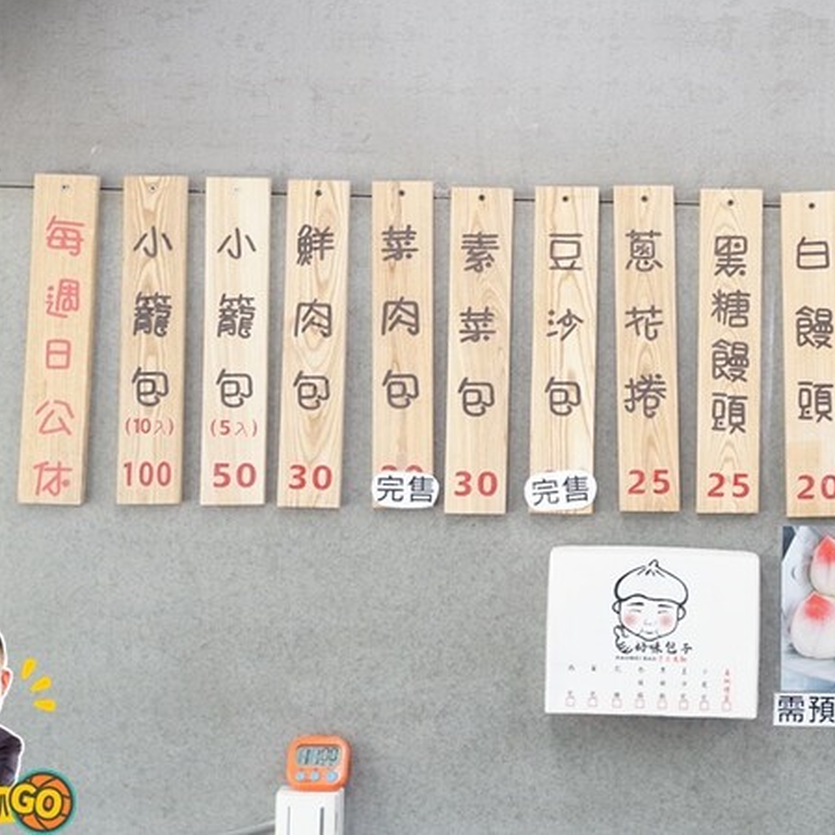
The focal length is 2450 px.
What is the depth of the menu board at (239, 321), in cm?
278.0
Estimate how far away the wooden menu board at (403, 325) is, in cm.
278.0
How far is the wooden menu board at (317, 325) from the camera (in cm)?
278.0
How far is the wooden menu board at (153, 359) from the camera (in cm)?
265.1
